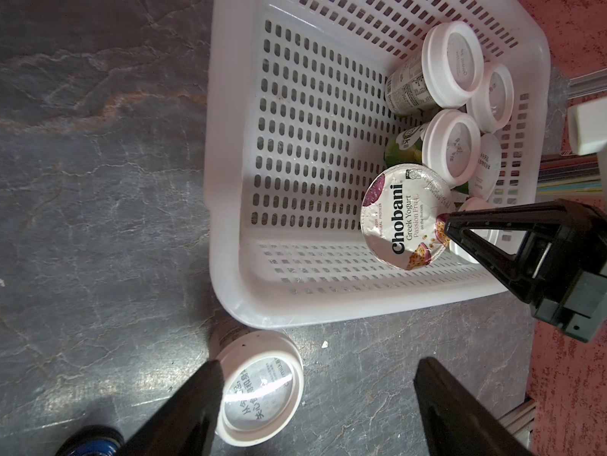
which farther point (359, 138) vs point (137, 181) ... Point (359, 138)
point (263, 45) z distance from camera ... 23 centimeters
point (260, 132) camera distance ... 23 centimeters
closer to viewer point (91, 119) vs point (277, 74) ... Point (91, 119)
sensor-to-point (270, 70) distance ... 23 centimeters
